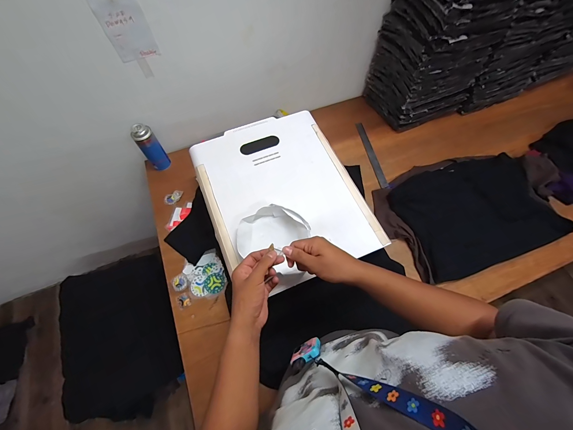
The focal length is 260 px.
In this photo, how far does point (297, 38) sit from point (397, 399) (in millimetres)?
1005

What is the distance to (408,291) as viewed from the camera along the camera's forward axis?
1.369ft

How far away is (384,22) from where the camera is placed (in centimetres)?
87.0

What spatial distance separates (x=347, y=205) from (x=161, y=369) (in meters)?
0.867

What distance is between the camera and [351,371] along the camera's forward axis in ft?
1.088

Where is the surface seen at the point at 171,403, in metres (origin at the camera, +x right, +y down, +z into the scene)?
(-0.565, 0.929, 1.262)

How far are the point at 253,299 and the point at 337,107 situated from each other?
3.043 feet

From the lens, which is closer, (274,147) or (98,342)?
(274,147)

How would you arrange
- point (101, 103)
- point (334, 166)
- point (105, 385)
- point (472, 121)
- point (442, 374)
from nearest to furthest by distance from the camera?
point (442, 374)
point (334, 166)
point (105, 385)
point (472, 121)
point (101, 103)

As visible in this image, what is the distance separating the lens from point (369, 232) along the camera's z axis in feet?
2.183

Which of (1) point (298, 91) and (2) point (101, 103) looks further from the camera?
(2) point (101, 103)

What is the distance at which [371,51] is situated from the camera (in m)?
0.965

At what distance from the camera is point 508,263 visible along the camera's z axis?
2.620ft

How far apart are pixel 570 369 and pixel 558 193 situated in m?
1.024

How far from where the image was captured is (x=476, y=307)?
0.389 metres

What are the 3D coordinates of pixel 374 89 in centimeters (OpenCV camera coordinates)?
(35.3, -50.5, 103.6)

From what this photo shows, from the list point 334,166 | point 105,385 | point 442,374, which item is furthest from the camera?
point 105,385

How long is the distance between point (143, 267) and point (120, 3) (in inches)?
32.69

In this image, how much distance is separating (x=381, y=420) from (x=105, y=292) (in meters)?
1.036

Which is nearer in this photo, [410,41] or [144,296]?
[410,41]

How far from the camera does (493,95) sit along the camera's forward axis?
104.3cm

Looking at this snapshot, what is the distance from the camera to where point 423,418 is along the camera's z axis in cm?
20.7

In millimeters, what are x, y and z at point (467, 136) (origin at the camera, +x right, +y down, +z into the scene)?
(709, -309, 1015)
